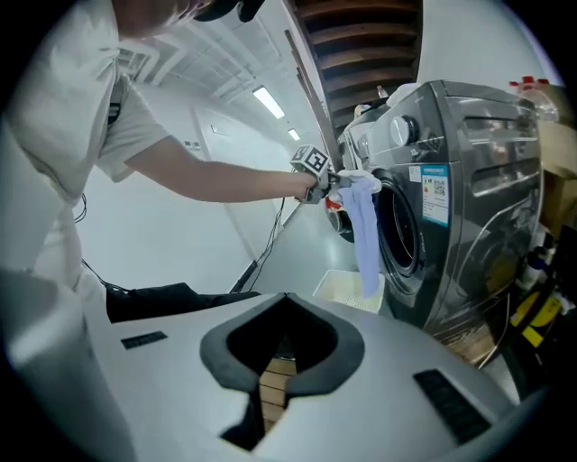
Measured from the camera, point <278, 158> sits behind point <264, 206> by 130.3cm.
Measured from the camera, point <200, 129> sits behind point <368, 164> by 65.6cm.
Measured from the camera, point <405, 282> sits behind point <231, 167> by 9.9cm.
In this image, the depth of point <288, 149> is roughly 485.1cm.
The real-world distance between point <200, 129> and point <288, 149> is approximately 428.4cm.
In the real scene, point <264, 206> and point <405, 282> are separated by 206.8cm, point to point.
